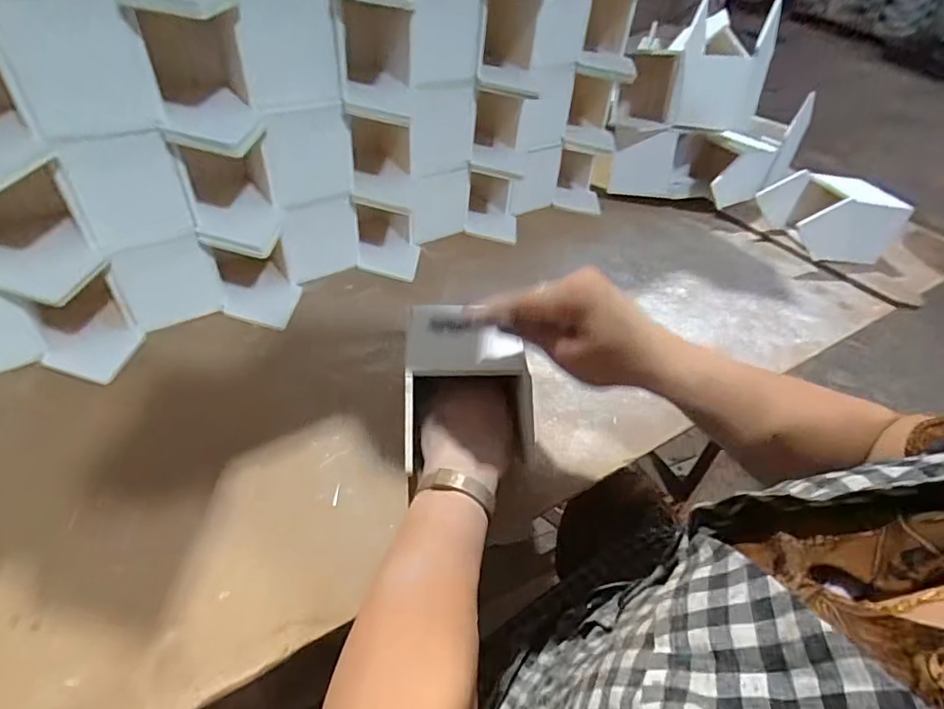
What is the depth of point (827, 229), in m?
0.661
